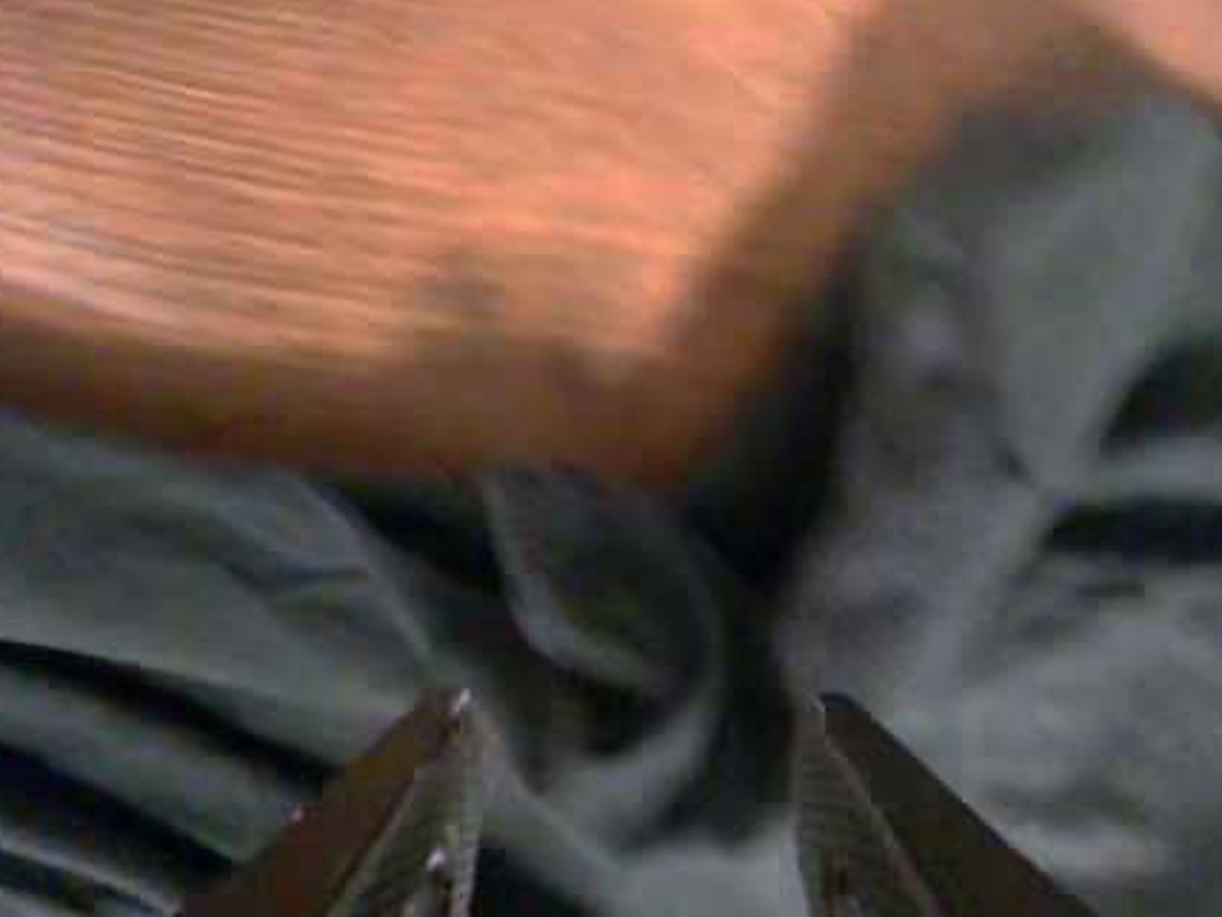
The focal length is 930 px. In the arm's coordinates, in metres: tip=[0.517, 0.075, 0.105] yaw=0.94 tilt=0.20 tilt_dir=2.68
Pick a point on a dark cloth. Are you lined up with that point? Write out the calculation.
Dark cloth: pixel (1114, 512)
Going straight down, the gripper lands at: (654, 444)
Offset right in the picture ≈ 0.097 m
Offset up in the picture ≈ -0.011 m
Picture right, in the arm's axes = (cos(yaw), sin(yaw)) = (cos(0.94), sin(0.94)) = (0.590, 0.808)
Picture up, in the arm's axes = (-sin(yaw), cos(yaw)) = (-0.808, 0.590)
Move = offset right × picture right + offset up × picture up = 0.097 × (0.590, 0.808) + (-0.011) × (-0.808, 0.590) = (0.066, 0.072) m
New position = tip + move = (0.517, 0.075) + (0.066, 0.072) = (0.583, 0.147) m
Length of the move = √(0.066² + 0.072²) = 0.098 m
Lined up (within 0.02 m)? 0.098 ≥ 0.02, so no
